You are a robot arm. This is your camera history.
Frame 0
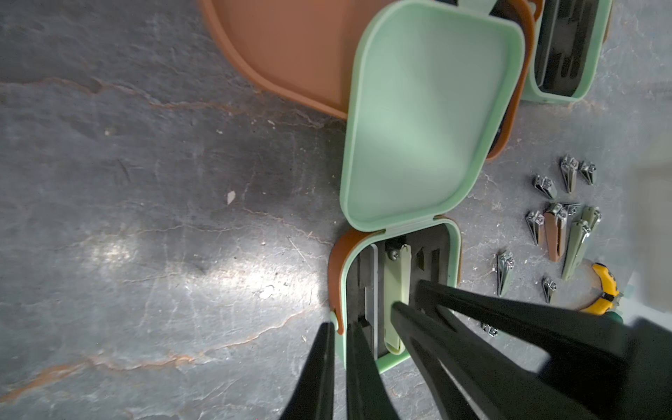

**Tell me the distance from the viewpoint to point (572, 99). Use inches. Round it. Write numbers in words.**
Eight inches.

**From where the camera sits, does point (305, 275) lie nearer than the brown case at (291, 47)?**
No.

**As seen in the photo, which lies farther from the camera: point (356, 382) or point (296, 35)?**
Point (296, 35).

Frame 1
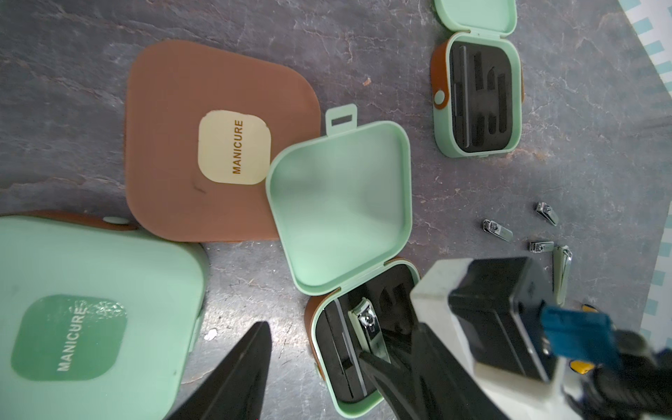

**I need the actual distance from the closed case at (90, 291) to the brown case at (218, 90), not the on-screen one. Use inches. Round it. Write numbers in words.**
Five inches.

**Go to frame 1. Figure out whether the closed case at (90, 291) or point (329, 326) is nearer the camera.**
The closed case at (90, 291).

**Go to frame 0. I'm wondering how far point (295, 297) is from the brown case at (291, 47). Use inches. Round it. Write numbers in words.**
Five inches.

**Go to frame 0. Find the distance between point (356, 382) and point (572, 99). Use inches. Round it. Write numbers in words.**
Eleven inches.

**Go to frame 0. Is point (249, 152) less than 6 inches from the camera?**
Yes.

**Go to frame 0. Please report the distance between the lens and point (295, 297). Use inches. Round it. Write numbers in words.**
Six inches.

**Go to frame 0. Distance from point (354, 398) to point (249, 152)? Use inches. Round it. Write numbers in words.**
Four inches.

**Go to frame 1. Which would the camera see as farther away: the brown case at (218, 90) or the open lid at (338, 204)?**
The open lid.

